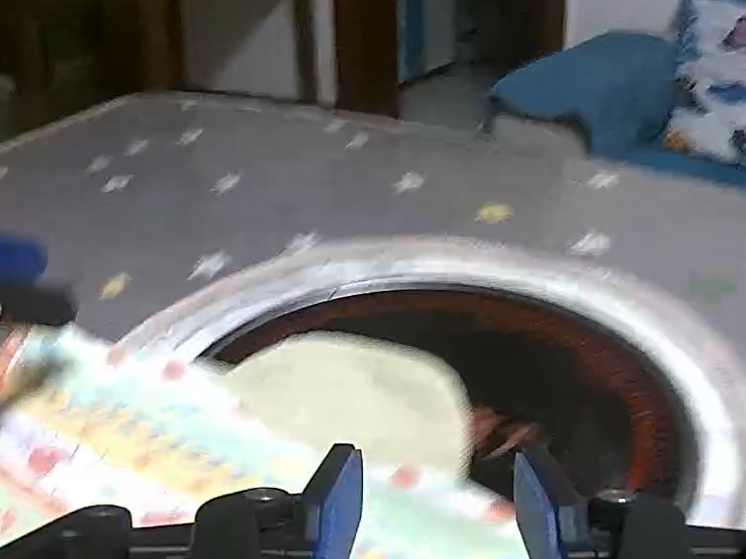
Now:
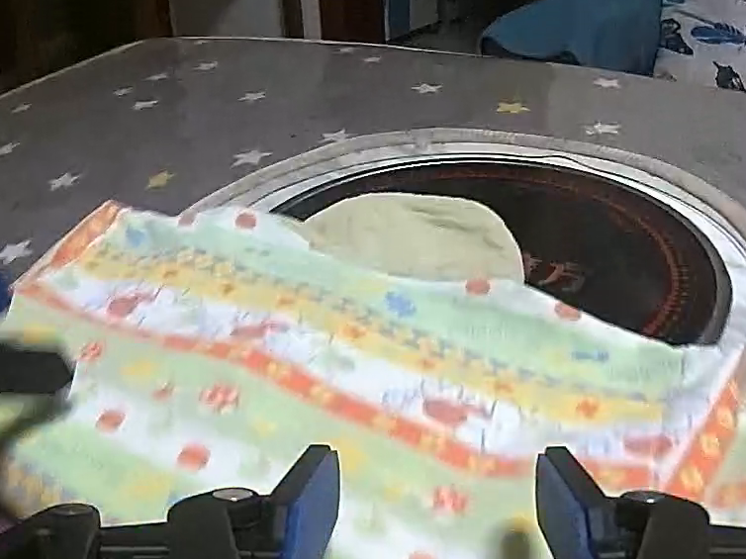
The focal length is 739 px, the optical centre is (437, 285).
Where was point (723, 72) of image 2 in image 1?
[737, 134]
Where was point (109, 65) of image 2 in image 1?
[93, 127]
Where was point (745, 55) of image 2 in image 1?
out of view
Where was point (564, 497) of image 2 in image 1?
on the gripper
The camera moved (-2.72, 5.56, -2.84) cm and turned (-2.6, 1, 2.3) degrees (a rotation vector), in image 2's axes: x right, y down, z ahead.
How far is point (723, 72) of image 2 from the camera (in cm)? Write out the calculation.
In image 1: (737, 134)
Lens distortion: too large to triangulate
Depth by eye ≈ 154.1 cm
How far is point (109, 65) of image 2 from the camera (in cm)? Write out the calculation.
In image 1: (93, 127)
Lens distortion: too large to triangulate
Depth by eye ≈ 73.2 cm
